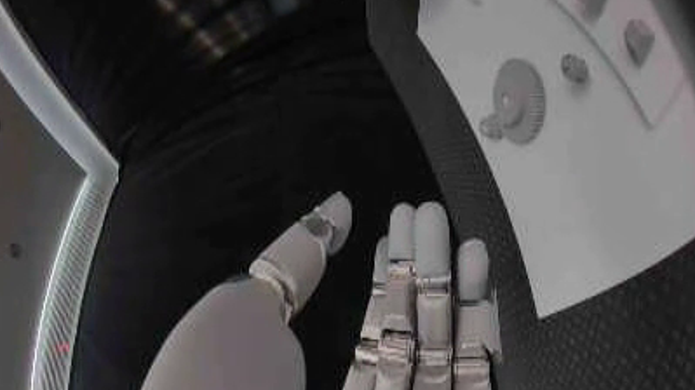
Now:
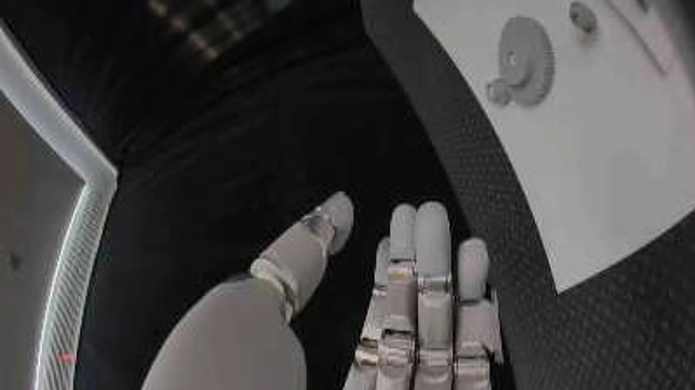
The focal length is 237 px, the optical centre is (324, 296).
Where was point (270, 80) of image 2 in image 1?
[273, 83]
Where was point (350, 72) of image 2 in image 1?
[353, 78]
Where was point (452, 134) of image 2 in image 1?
[447, 156]
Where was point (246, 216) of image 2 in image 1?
[246, 218]
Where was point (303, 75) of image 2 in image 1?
[306, 79]
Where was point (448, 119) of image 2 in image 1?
[445, 141]
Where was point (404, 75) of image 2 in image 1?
[405, 93]
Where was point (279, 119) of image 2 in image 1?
[281, 122]
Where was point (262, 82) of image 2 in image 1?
[265, 84]
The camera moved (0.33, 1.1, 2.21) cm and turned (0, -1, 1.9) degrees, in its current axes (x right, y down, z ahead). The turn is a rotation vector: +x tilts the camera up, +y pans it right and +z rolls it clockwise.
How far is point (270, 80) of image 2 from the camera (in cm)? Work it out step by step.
Match in image 1: (273, 83)
Lens distortion: too large to triangulate
Depth ≈ 116.5 cm
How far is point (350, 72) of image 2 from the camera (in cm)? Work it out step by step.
Match in image 1: (353, 78)
Lens distortion: too large to triangulate
Depth ≈ 105.7 cm
